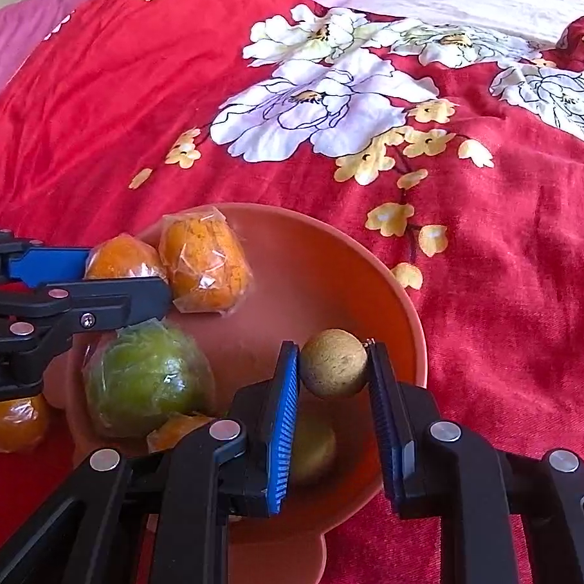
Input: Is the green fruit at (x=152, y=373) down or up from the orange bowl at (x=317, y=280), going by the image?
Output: down
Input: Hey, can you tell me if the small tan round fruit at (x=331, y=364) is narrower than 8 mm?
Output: no
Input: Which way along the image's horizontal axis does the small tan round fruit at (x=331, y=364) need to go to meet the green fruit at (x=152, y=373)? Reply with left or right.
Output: left
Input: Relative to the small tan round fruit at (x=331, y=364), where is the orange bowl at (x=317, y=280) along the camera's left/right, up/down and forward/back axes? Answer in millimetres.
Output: 6 mm left; 21 mm up; 47 mm forward
